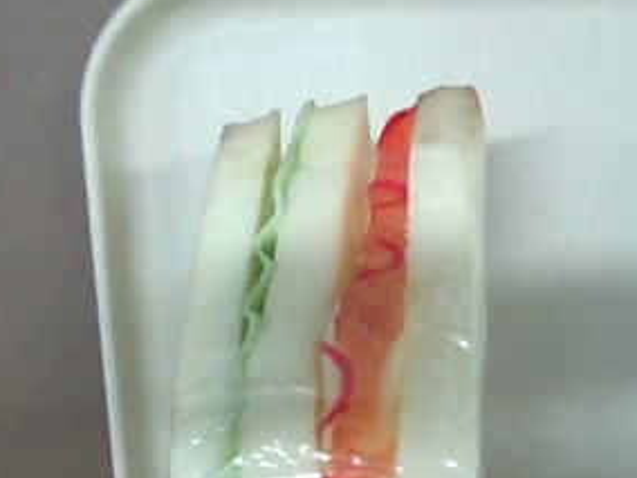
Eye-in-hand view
how far away is pixel (456, 245) from the camera in this shot
14.4 centimetres
What's the spatial distance between pixel (259, 371) and pixel (54, 380)?
10.7 centimetres
What's the depth to pixel (225, 440)?
13.3 centimetres
How much deeper does pixel (508, 14) sit in the image than pixel (259, 371)?
6.9 centimetres
How far is pixel (72, 131) from me, looking through this camera?
22.2 centimetres
Check whether pixel (344, 292) lies at a greater depth than pixel (54, 380).
No
how far is it pixel (456, 245) to pixel (508, 14)
8.5 centimetres
